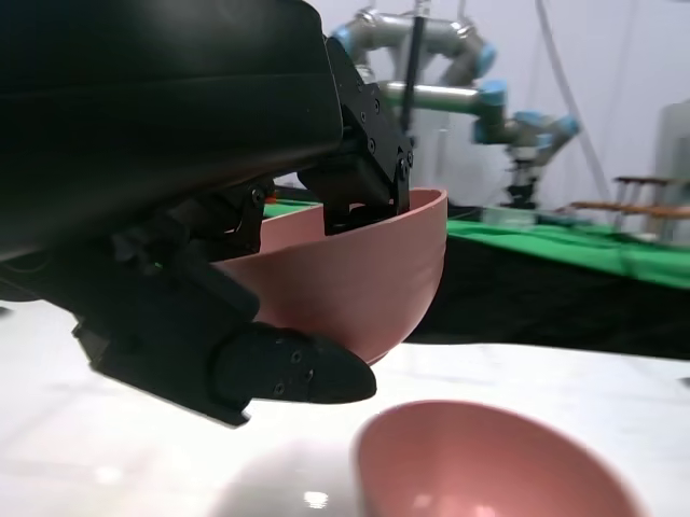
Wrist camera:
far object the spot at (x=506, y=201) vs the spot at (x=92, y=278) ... the spot at (x=506, y=201)
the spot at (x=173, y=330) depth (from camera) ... 9 cm
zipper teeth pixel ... not in view
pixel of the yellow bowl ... no yellow bowl visible
